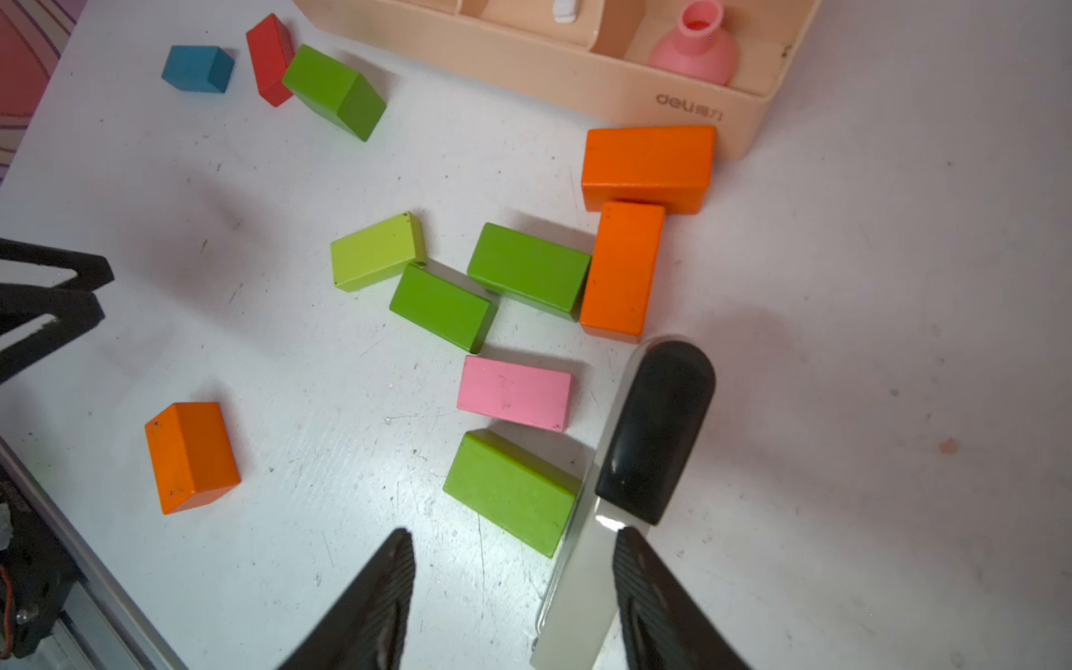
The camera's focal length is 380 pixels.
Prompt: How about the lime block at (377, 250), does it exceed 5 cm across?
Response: no

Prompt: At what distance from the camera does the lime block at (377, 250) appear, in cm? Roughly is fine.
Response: about 24 cm

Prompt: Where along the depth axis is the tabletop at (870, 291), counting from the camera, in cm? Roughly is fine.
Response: about 18 cm

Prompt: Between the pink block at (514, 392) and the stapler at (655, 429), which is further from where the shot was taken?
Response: the pink block

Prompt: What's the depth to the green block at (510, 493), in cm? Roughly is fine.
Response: about 18 cm

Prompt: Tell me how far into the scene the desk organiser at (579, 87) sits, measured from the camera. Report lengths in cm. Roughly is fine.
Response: about 20 cm

